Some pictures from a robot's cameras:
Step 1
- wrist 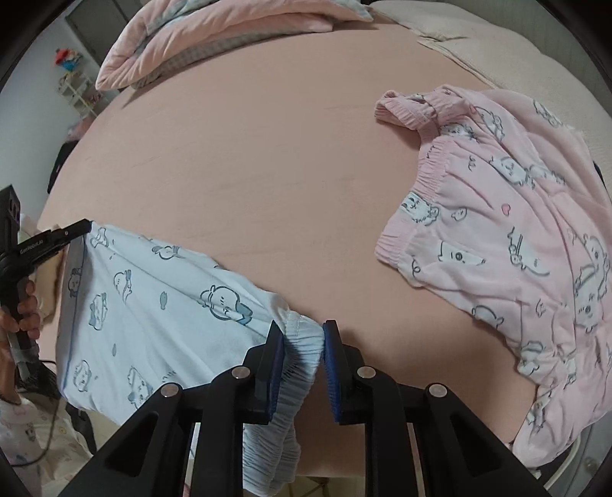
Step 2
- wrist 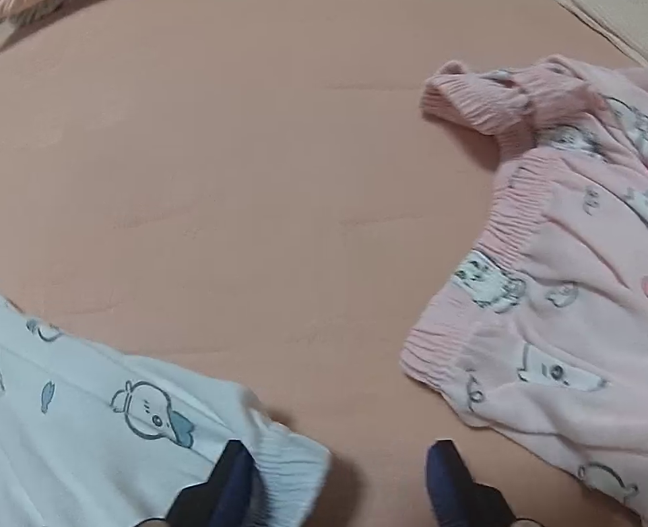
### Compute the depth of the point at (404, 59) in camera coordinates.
I'd say 29.6 centimetres.

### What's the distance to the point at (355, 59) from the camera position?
Approximately 30.1 centimetres.

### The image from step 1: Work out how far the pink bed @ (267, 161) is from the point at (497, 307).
That's roughly 25.4 centimetres.

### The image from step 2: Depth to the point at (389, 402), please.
About 15.4 centimetres from the camera.

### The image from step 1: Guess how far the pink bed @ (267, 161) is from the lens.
Estimated at 24.1 centimetres.

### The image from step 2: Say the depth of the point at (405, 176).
Somewhere near 22.0 centimetres.

